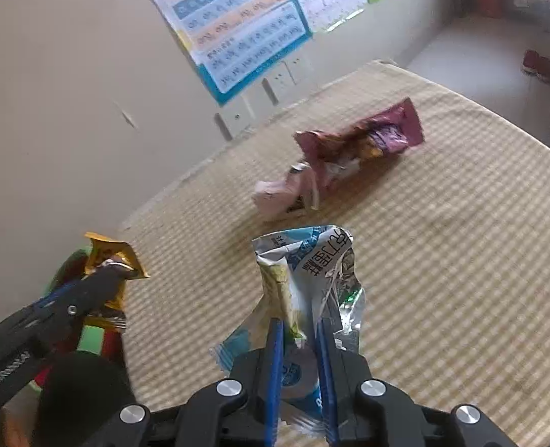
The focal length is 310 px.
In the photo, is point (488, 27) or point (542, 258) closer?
point (542, 258)

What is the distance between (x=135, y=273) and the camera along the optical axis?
17.8 centimetres

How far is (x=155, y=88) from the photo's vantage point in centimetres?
60.6

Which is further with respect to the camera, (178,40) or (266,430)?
(178,40)

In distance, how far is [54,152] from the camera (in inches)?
19.38

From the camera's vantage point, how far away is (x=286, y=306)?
0.117m

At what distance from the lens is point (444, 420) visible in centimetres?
6.0

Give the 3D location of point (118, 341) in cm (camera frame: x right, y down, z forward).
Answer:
(-20.0, 14.1, 33.5)

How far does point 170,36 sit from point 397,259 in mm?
650

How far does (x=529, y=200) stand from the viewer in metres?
0.228

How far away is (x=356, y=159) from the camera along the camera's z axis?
0.299 meters

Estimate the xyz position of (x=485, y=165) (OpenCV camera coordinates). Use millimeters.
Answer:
(220, -68, 273)

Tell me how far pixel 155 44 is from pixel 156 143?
22.9cm

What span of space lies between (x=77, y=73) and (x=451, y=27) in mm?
2041

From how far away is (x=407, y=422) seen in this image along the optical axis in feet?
0.184

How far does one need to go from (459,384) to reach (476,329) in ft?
0.147
